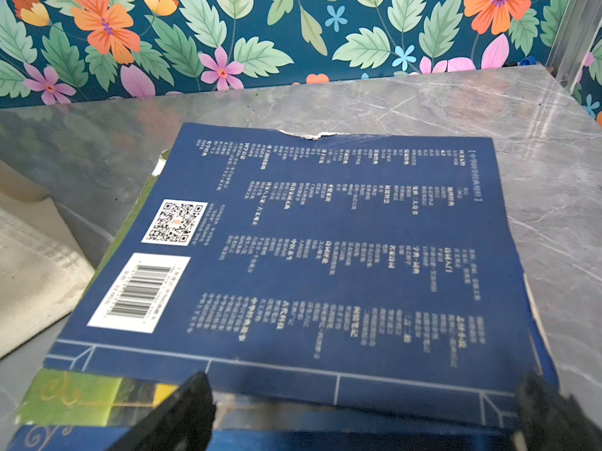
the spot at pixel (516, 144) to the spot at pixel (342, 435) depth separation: 15.0cm
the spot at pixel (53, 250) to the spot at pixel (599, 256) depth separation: 5.3cm
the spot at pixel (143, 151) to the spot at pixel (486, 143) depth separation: 20.6cm
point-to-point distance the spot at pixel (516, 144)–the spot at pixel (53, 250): 36.8cm
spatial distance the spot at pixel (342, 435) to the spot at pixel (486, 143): 14.8cm
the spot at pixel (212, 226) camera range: 16.5cm
